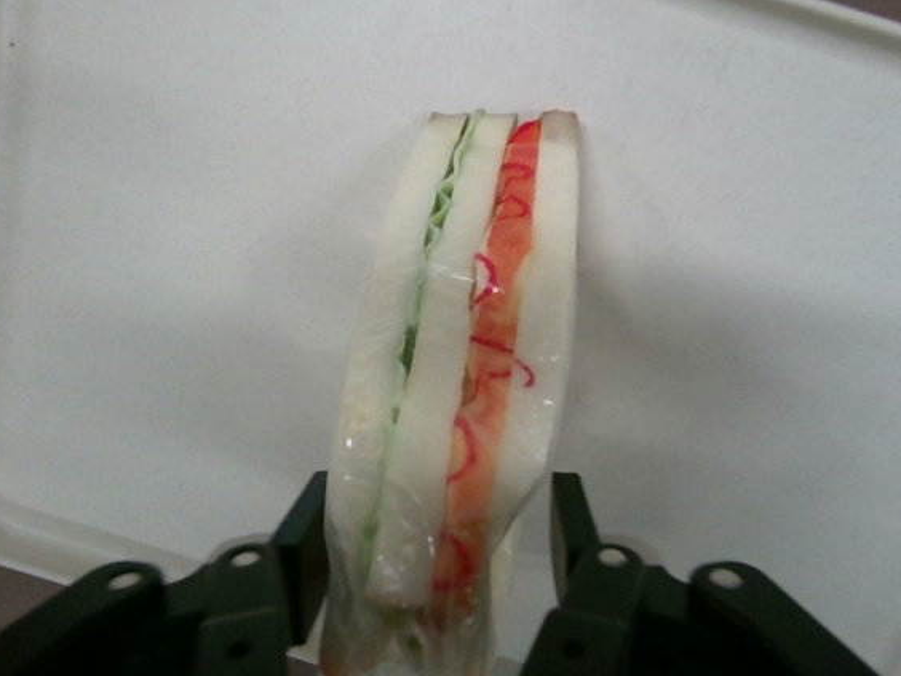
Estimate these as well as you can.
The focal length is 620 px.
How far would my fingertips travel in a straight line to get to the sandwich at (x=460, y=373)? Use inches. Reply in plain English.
The sandwich at (x=460, y=373) lies roughly 1.9 inches from the fingertips.

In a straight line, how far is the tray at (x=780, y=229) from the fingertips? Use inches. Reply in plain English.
Measured at the fingertips, my distance to the tray at (x=780, y=229) is 5.1 inches.

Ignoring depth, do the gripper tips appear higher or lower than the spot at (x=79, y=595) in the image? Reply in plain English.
The gripper tips are higher in the image.

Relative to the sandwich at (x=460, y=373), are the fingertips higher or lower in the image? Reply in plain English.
In the image, the fingertips appear lower than the sandwich at (x=460, y=373).

